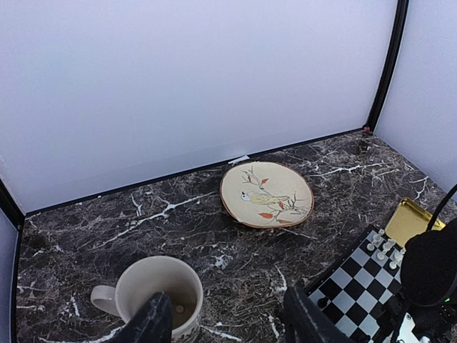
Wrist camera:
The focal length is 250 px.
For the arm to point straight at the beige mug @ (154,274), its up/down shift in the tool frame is 13.0 cm down.
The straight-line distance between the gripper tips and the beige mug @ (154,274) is 20.2 cm.
